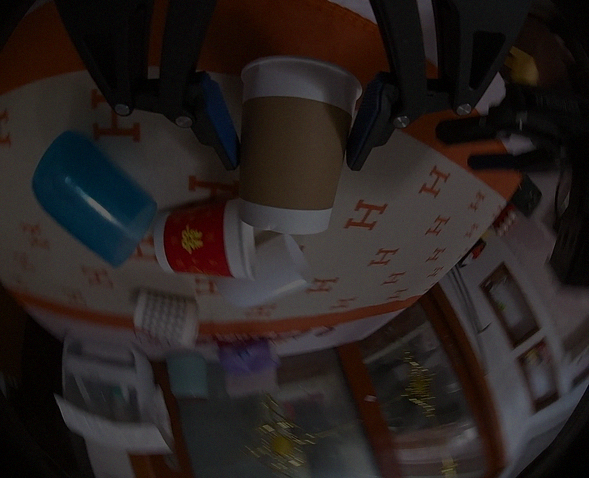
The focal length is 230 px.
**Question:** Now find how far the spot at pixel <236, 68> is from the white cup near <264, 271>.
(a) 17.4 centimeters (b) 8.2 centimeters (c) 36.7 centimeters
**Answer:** a

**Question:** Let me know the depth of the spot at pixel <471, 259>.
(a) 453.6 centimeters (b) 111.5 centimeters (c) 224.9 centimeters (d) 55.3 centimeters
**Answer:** b

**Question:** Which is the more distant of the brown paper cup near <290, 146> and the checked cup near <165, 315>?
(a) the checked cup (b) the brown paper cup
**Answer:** a

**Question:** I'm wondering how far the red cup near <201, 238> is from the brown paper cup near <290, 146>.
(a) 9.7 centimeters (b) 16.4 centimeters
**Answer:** a

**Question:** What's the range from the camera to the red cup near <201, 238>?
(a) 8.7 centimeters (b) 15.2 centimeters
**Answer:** b

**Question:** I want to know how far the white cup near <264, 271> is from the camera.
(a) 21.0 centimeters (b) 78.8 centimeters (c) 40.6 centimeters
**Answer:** a

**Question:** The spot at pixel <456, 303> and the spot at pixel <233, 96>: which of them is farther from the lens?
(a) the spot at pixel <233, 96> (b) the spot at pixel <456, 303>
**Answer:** b

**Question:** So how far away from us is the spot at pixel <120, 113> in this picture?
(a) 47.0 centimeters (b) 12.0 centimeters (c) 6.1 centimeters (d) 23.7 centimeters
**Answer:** c

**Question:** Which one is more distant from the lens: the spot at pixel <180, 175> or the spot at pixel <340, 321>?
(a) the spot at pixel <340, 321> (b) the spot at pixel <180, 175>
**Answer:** a

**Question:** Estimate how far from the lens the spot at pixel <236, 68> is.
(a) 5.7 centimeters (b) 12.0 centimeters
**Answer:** b

